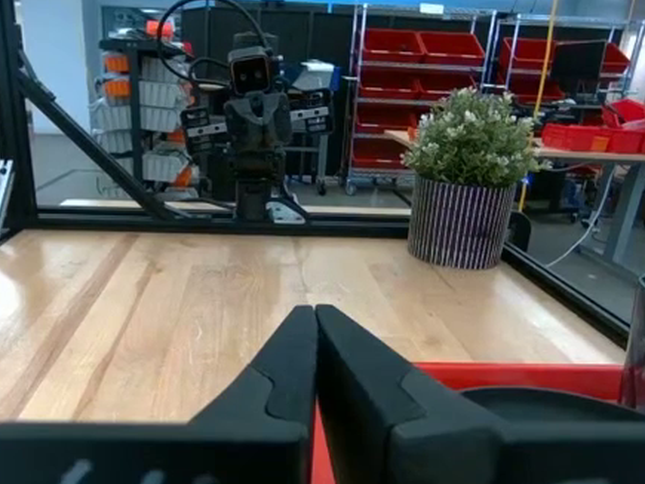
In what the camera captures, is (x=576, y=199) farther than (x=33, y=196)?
Yes

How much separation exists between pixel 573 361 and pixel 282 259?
0.359m

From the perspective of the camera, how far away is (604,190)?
122.89 inches

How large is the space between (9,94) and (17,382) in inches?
18.50

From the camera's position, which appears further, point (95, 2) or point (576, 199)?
point (95, 2)

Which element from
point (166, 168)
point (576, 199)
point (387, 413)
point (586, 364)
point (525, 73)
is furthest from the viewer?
point (525, 73)

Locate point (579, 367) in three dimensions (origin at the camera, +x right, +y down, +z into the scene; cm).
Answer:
(21.1, 10.4, 42.4)

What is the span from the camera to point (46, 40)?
13.880 feet

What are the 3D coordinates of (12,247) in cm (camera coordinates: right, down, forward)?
(-43.8, 0.7, 62.6)

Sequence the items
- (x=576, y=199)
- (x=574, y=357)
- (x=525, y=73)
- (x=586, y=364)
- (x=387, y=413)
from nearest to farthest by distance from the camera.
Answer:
(x=387, y=413) < (x=586, y=364) < (x=574, y=357) < (x=576, y=199) < (x=525, y=73)

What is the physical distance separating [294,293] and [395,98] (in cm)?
408.6

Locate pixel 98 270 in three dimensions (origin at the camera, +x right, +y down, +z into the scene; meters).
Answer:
(-0.284, 0.037, 0.576)

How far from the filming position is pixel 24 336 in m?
0.419

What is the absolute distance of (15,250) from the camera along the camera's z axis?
24.22 inches

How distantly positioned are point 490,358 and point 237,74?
16.38 inches

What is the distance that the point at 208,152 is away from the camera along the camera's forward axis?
58.2 centimetres

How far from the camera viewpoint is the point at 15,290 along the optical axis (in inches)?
19.79

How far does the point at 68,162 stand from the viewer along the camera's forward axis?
351.7 cm

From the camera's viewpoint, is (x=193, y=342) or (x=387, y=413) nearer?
(x=387, y=413)

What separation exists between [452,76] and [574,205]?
1500 millimetres

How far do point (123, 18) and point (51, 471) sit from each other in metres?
5.110

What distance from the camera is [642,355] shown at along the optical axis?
1.163ft

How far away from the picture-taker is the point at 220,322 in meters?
0.481
